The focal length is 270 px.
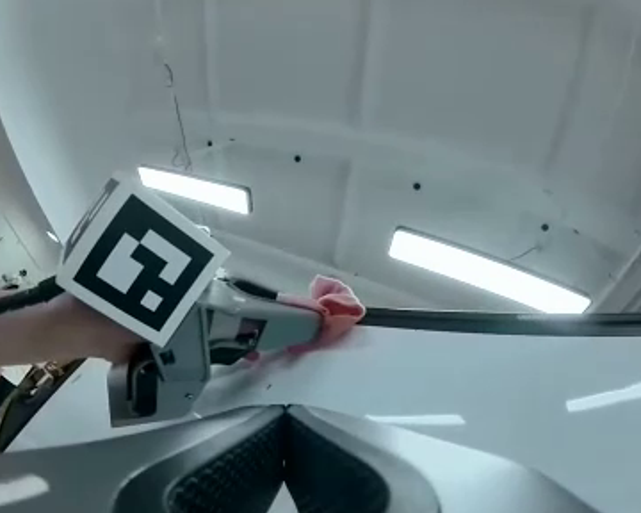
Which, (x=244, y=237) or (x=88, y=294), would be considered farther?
(x=244, y=237)

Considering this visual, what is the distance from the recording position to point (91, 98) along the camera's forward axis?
7.521ft

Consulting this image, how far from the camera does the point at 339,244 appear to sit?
279.0 cm

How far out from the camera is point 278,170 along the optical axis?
103.41 inches

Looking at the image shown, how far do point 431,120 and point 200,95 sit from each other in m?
2.231

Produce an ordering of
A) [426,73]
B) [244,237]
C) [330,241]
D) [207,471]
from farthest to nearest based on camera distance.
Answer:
[244,237]
[330,241]
[426,73]
[207,471]

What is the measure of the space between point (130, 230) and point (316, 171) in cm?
249.8

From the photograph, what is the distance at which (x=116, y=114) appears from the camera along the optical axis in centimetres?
260.2

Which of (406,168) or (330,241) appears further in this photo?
(330,241)

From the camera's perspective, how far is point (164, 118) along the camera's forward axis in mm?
2733

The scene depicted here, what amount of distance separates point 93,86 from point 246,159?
2152 millimetres

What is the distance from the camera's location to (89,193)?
2709 millimetres

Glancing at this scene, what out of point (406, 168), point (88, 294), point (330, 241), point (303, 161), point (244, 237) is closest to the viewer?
point (88, 294)

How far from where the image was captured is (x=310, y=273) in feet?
9.804

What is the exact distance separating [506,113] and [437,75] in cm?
55.3

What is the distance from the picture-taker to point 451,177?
202.9 cm

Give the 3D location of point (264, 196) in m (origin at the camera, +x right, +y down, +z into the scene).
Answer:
(-0.607, -0.662, 2.888)

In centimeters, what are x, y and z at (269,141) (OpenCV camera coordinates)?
(-47.0, -111.5, 247.4)

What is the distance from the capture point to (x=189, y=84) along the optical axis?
238.9 cm

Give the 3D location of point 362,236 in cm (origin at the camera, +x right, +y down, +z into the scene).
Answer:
(41.4, -20.3, 266.8)

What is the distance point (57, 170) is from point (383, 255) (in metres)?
3.854

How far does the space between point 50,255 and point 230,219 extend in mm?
6583

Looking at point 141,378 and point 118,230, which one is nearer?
point 118,230
